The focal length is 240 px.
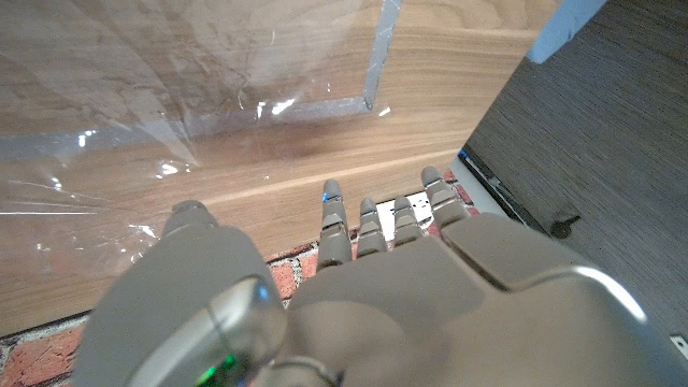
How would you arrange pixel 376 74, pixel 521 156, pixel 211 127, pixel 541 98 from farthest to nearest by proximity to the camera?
pixel 521 156
pixel 541 98
pixel 376 74
pixel 211 127

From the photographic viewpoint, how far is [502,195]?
1.576 meters

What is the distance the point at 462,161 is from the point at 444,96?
5.559 feet

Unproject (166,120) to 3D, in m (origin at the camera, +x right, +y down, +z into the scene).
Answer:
(-0.142, -0.059, 0.197)

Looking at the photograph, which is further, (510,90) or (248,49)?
(510,90)

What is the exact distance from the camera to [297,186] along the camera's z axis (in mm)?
323

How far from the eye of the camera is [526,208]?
4.805 ft

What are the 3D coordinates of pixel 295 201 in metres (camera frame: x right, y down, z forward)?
(-0.063, 0.003, 0.345)

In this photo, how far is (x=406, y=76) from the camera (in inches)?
10.18

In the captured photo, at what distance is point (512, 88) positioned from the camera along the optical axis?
4.536 ft

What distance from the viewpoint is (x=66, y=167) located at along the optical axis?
19.3cm

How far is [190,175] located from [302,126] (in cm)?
12.3

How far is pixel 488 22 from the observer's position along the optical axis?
0.248m

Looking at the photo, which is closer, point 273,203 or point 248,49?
point 248,49

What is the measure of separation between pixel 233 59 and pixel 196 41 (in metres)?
0.025

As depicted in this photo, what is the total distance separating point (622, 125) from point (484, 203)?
0.697 meters

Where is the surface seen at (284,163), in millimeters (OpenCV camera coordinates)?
(-64, -39, 283)

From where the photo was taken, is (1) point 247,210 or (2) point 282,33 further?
(1) point 247,210

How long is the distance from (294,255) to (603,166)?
4.831ft

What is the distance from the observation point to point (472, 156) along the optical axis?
5.653 feet

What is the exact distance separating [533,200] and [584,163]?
302mm

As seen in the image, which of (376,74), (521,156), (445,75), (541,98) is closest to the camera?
(376,74)

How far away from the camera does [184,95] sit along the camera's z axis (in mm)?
188
